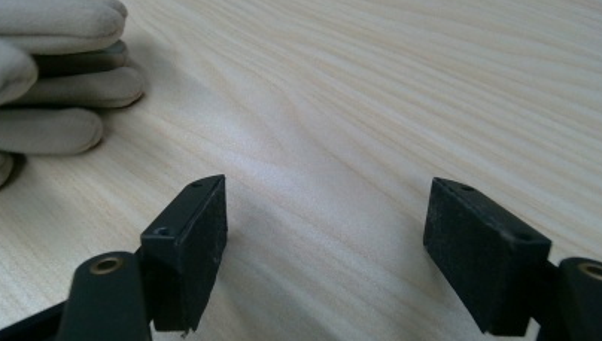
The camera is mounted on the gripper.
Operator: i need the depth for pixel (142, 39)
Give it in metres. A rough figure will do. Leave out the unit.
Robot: 0.16
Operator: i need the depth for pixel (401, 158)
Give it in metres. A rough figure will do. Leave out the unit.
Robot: 0.13
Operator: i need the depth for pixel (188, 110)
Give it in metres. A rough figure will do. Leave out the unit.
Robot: 0.14
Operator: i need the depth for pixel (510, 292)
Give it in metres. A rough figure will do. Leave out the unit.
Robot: 0.06
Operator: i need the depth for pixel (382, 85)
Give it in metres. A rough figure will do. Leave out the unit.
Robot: 0.14
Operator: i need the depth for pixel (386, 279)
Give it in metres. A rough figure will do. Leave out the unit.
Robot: 0.10
